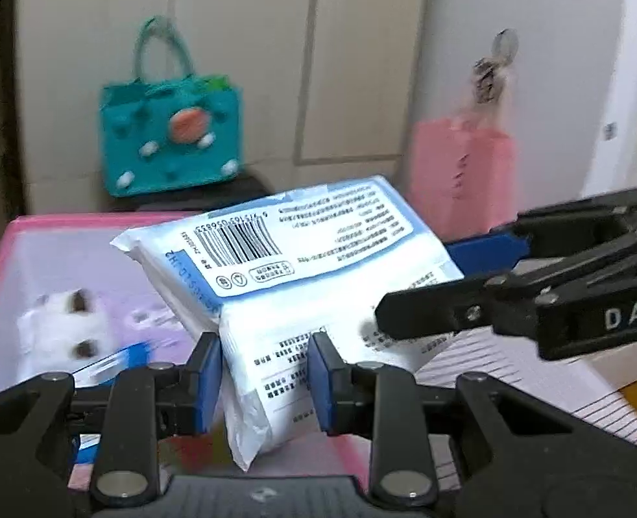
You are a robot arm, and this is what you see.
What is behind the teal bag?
A pale, panelled wall or cabinet
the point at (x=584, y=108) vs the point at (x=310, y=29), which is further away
Probably the point at (x=310, y=29).
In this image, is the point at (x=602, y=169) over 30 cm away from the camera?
Yes
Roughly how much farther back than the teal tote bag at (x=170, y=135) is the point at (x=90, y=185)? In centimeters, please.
16.6 cm behind.
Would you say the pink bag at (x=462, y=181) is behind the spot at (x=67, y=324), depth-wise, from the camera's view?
Yes
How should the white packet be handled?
Grip gently, without tearing it
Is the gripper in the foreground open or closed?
Its jaws are partly open, with a packet between them.
